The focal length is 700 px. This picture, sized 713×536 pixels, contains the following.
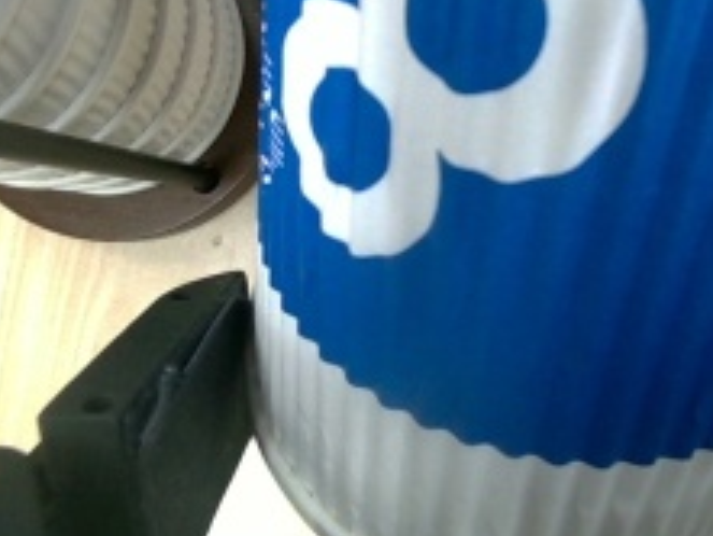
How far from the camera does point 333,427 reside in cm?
6.3

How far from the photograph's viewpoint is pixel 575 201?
1.75 inches

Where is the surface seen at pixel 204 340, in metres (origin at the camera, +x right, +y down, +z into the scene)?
(-0.016, 0.008, 0.079)

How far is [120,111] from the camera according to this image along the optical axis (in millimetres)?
156

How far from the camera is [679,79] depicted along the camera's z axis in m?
0.040

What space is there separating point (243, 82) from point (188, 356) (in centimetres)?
14.0

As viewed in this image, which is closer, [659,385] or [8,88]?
[659,385]

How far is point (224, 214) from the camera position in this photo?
216 mm

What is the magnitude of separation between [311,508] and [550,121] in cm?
4.8

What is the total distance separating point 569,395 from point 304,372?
0.96 inches

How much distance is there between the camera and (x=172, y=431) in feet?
0.225

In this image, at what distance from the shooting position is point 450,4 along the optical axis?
4.3 centimetres

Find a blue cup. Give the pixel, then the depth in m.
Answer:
(559, 205), 0.045 m

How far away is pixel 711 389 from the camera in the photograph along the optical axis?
0.052 metres

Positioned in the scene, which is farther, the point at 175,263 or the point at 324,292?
the point at 175,263

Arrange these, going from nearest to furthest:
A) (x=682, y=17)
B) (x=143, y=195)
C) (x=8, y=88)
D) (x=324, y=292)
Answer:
1. (x=682, y=17)
2. (x=324, y=292)
3. (x=8, y=88)
4. (x=143, y=195)

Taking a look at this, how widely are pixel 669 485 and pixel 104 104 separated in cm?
13.1

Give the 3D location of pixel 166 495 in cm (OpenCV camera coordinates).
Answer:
(-1.7, 2.1, 6.7)
